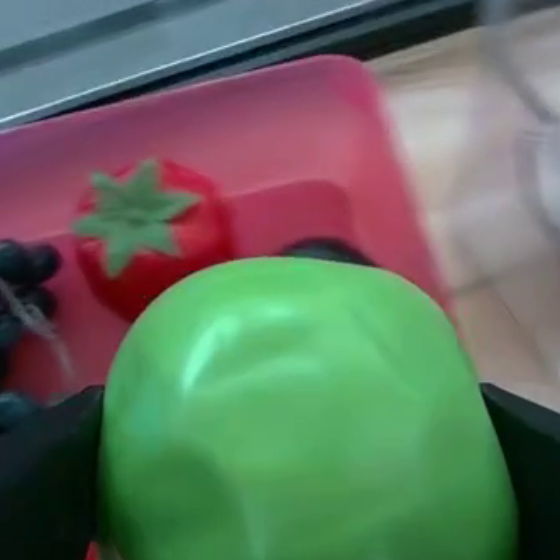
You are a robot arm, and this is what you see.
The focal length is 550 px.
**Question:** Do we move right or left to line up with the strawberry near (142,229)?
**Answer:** Left.

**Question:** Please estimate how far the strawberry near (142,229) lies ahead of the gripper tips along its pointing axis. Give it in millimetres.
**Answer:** 99 mm.

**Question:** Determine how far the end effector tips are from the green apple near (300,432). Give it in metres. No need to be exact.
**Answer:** 0.04 m.

